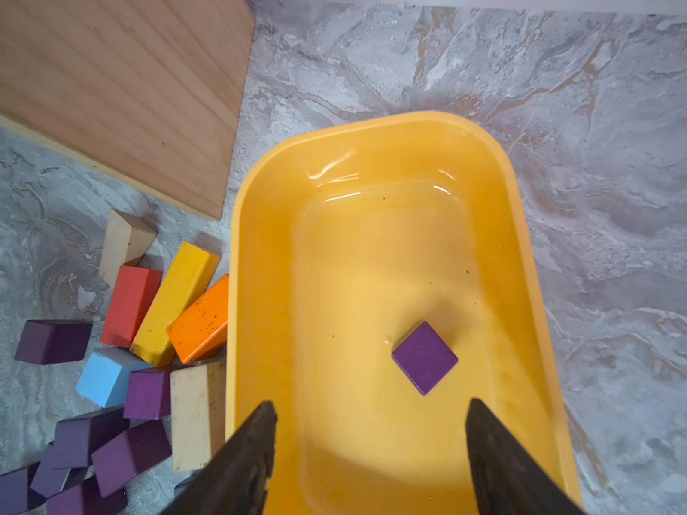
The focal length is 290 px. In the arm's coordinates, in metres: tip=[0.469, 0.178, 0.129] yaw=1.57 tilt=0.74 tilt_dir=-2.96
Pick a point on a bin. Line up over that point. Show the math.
Bin: pixel (265, 276)
Going straight down, the gripper lands at: (392, 374)
Error right in the picture ~ -0.079 m
Error up in the picture ~ 0.058 m
Picture right, in the arm's axes = (cos(yaw), sin(yaw)) = (cos(1.57), sin(1.57)) = (0.001, 1.000)
Picture up, in the arm's axes = (-sin(yaw), cos(yaw)) = (-1.000, 0.001)
Move = error right * picture right + error up * picture up = -0.079 * (0.001, 1.000) + 0.058 * (-1.000, 0.001) = (-0.058, -0.079) m
Goal = tip + move = (0.469, 0.178) + (-0.058, -0.079) = (0.411, 0.099) m
Length of the move = sqrt((-0.058)**2 + (-0.079)**2) = 0.098 m
Lined up before the move (within 0.02 m)? 0.098 >= 0.02, so no
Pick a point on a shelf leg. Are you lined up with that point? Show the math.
Shelf leg: pixel (109, 89)
Going straight down, the gripper lands at: (392, 374)
Error right in the picture ~ -0.148 m
Error up in the picture ~ 0.146 m
Picture right, in the arm's axes = (cos(yaw), sin(yaw)) = (cos(1.57), sin(1.57)) = (0.001, 1.000)
Picture up, in the arm's axes = (-sin(yaw), cos(yaw)) = (-1.000, 0.001)
Move = error right * picture right + error up * picture up = -0.148 * (0.001, 1.000) + 0.146 * (-1.000, 0.001) = (-0.146, -0.148) m
Goal = tip + move = (0.469, 0.178) + (-0.146, -0.148) = (0.323, 0.030) m
Length of the move = sqrt((-0.146)**2 + (-0.148)**2) = 0.208 m
Lined up (within 0.02 m)? 0.208 >= 0.02, so no
